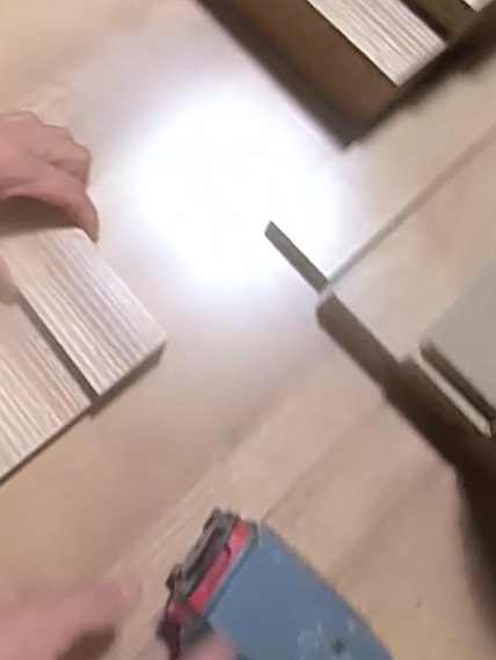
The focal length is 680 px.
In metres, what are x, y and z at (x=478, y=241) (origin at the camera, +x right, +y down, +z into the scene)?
(0.144, -0.061, 0.446)

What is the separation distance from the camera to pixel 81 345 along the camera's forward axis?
0.40 m

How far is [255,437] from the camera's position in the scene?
0.44 meters

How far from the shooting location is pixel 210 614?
0.36 meters

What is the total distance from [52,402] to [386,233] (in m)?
0.24

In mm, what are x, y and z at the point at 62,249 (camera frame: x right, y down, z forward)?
(-118, -52, 411)

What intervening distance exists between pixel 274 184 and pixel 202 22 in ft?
0.47

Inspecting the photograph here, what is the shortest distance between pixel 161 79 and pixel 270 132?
90 millimetres

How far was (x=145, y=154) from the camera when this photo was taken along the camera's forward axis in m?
0.45

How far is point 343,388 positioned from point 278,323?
0.184 feet

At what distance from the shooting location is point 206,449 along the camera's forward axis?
437 millimetres

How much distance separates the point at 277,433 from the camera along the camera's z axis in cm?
44.3

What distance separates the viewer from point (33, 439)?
16.02 inches

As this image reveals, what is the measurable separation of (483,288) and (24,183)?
28.4 cm

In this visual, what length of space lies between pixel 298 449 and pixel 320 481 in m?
0.02

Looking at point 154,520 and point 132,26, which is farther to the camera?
point 132,26

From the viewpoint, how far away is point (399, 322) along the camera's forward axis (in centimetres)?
43.1

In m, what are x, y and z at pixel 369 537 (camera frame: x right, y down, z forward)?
(0.067, 0.116, 0.442)

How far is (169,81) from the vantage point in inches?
18.36
